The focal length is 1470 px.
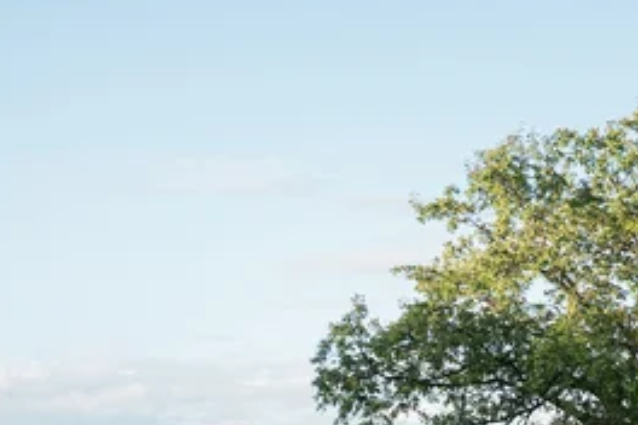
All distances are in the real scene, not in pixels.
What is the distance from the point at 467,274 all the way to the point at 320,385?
13.9ft

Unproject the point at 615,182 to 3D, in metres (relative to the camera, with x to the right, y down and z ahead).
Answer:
(6.71, -0.69, 33.06)

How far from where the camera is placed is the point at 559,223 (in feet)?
108

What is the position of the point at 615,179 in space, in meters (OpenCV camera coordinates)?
(6.71, -0.75, 33.10)

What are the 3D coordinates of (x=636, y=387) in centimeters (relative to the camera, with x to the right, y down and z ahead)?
(649, 357, 2956)

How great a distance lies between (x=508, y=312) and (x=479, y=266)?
4.48 feet

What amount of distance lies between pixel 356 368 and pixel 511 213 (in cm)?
506

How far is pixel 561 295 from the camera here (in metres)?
32.7

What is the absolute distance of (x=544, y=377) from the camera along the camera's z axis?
30.8 metres

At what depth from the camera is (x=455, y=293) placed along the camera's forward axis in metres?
33.3

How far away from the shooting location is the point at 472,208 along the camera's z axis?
35.0 m

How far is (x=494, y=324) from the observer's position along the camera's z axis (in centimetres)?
3183

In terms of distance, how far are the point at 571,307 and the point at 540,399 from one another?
220 cm

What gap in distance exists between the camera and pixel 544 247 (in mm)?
32825

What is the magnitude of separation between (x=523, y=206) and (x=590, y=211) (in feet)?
6.07

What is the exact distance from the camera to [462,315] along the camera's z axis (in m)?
32.2

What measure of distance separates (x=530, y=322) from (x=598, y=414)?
8.29 feet

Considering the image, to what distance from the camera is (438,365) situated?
3260 cm
